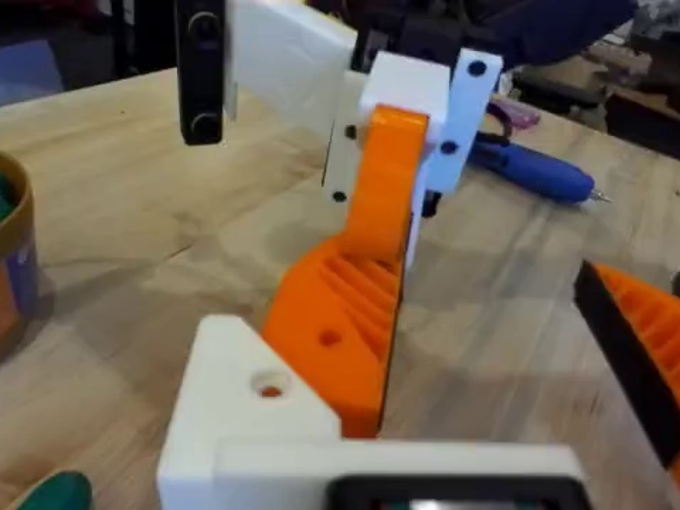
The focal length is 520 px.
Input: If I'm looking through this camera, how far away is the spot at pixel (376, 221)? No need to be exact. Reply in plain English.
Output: It's about 16 cm away.
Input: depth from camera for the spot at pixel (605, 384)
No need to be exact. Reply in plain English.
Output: Depth: 40 cm.
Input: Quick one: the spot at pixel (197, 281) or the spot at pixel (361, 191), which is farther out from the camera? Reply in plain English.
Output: The spot at pixel (197, 281) sits farther back.
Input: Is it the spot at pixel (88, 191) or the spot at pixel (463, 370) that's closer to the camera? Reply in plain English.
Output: Looks like the spot at pixel (463, 370).
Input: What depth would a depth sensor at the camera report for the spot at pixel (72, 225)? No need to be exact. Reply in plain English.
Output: It's roughly 43 cm from the lens.
